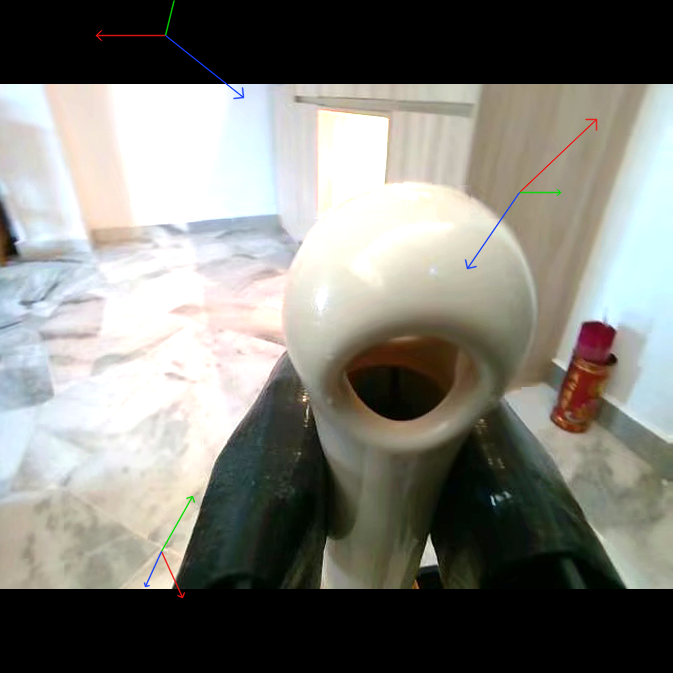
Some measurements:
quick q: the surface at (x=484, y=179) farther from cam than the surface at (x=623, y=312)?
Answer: No
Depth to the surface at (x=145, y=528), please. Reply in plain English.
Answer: Depth: 89.2 cm.
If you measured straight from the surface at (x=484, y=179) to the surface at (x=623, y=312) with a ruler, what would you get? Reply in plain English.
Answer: roughly 51.2 cm
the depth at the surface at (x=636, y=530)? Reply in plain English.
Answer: Close to 89.7 cm.
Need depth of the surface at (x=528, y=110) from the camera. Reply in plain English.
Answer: Close to 87.5 cm.
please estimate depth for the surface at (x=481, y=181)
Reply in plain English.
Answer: Approximately 91.7 cm.
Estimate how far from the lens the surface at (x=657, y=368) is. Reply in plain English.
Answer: Estimated at 100.8 cm.
